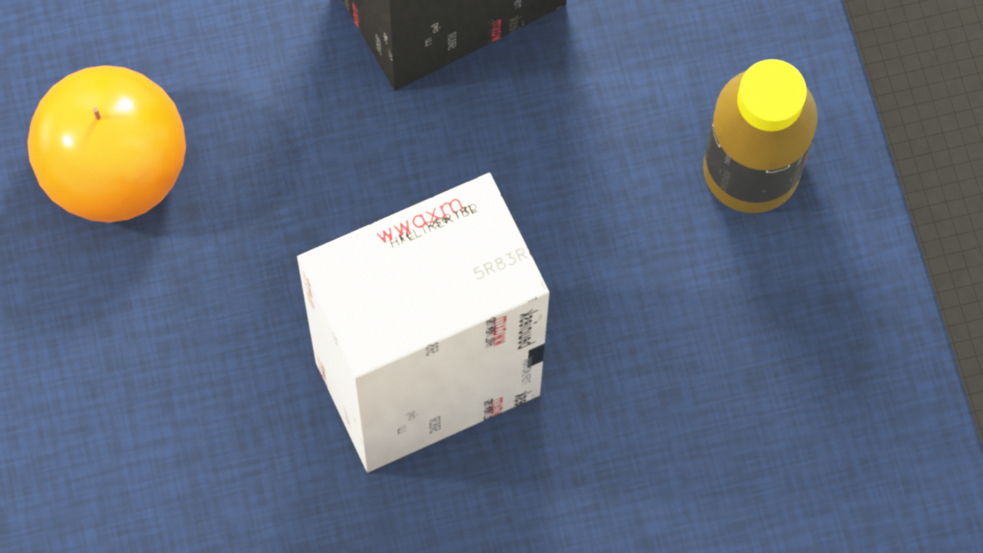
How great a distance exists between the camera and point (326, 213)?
1.36 m

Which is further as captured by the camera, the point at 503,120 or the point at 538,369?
the point at 503,120

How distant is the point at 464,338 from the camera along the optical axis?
1.19m

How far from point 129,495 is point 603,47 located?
32.2 centimetres

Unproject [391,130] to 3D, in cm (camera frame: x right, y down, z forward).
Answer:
(-4.9, -7.2, 137.9)

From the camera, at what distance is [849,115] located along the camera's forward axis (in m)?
1.38

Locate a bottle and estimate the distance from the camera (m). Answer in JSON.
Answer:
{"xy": [760, 137], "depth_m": 1.292}

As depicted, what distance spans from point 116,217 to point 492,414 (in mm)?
201

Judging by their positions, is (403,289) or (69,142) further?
(69,142)

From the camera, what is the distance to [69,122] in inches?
51.48

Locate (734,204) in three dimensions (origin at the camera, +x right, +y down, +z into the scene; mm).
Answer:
(118, -35, 1362)

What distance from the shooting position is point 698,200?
53.90 inches

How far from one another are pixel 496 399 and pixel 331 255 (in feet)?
0.50

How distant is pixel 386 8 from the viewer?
129.6 centimetres

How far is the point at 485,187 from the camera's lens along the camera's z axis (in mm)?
1201

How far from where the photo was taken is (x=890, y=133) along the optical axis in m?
2.21

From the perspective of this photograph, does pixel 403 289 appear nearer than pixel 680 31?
Yes

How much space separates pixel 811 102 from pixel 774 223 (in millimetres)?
82
